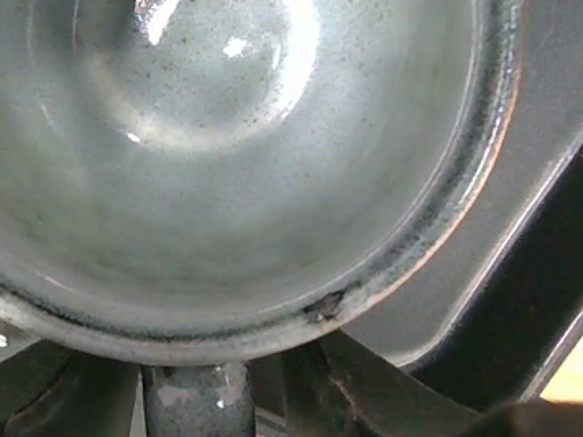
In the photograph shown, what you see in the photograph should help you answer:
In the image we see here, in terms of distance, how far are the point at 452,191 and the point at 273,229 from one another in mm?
33

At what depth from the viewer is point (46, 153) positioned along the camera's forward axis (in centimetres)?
10.0

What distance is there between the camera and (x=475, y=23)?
8.4cm

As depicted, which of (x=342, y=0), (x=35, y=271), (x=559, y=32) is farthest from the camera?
(x=559, y=32)

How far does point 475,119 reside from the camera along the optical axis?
8.2cm

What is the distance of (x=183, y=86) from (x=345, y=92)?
3.1 cm

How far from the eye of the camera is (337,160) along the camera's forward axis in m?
0.11

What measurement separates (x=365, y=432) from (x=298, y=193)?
1.94 inches

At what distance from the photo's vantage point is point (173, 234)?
0.10m

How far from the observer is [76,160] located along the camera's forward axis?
0.10 metres

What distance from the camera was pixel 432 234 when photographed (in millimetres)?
80

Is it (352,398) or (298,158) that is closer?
(352,398)

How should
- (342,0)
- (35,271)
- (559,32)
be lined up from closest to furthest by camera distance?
(35,271), (342,0), (559,32)

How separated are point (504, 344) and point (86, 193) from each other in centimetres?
11.7

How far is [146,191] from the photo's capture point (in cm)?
10.9

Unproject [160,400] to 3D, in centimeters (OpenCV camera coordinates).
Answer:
(-2.0, 2.7, 9.4)

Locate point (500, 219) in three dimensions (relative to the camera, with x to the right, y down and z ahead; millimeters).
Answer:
(55, 0, 175)

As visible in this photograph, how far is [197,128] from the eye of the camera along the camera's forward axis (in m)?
0.12

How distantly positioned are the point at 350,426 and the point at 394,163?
1.58 inches

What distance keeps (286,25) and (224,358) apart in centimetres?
6.7

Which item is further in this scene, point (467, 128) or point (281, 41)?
point (281, 41)

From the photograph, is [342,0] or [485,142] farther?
[342,0]

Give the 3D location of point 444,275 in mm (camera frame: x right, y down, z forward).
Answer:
(41, 15, 178)
